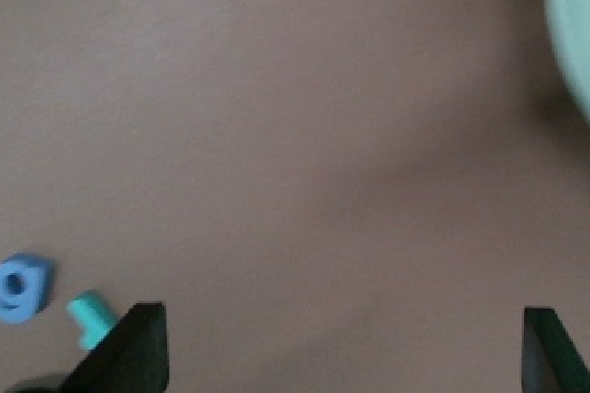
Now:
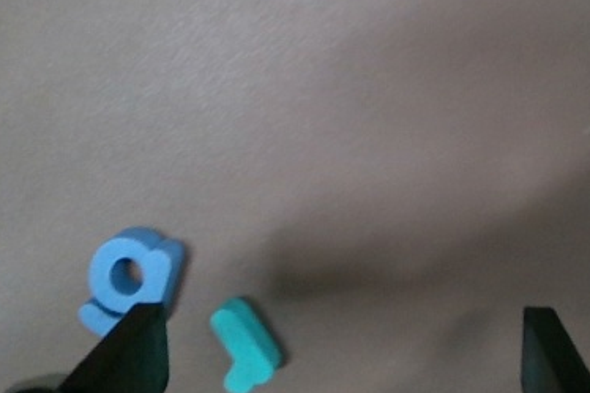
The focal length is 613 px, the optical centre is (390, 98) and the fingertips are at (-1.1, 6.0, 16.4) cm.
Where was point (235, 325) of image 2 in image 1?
[87, 308]
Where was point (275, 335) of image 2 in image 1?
[113, 311]
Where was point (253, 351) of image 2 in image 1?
[97, 322]
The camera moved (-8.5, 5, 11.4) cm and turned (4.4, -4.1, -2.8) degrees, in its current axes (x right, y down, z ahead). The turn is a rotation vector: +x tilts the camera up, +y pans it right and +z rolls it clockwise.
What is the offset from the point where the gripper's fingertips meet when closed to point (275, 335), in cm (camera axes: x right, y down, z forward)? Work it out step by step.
In image 1: (113, 311)
Lens distortion: small
Without the rotation = (113, 311) rotated by (-4.4, 4.1, 2.8) degrees = (146, 345)
Disparity in x = 146 - 275 = -129 px
Pixels from centre = 146 - 390 = -244 px
Depth = (focal length × move right - pixels from centre × move ahead) / disparity = (613 × (-8.5) - (-244) × 11.4) / (-129) = (-5210.5 - (-2781.6)) / (-129) = -2428.9 / (-129) = 18.8 cm
Right of the camera = (x - centre x) × depth / focal length = (275 - 390) × 18.8 / 613 = -3.5 cm
Down from the camera = (y - centre y) × depth / focal length = (335 - 98) × 18.8 / 613 = 7.3 cm
From the fingertips = (right, down, depth) - fingertips = (-3.5, 7.3, 18.8) - (-1.1, 6.0, 16.4) = (-2.4, 1.3, 2.4) cm
Would closing now pinch that exact spot? no
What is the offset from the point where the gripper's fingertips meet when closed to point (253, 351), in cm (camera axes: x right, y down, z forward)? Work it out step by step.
In image 1: (97, 322)
Lens distortion: small
Without the rotation = (97, 322) rotated by (-4.4, 4.1, 2.8) degrees = (130, 355)
Disparity in x = 130 - 253 = -123 px
Pixels from centre = 130 - 390 = -260 px
Depth = (focal length × move right - pixels from centre × move ahead) / disparity = (613 × (-8.5) - (-260) × 11.4) / (-123) = (-5210.5 - (-2964)) / (-123) = -2246.5 / (-123) = 18.3 cm
Right of the camera = (x - centre x) × depth / focal length = (253 - 390) × 18.3 / 613 = -4.1 cm
Down from the camera = (y - centre y) × depth / focal length = (351 - 98) × 18.3 / 613 = 7.6 cm
From the fingertips = (right, down, depth) - fingertips = (-4.1, 7.6, 18.3) - (-1.1, 6.0, 16.4) = (-3.0, 1.6, 1.9) cm
Would closing now pinch that exact spot? no
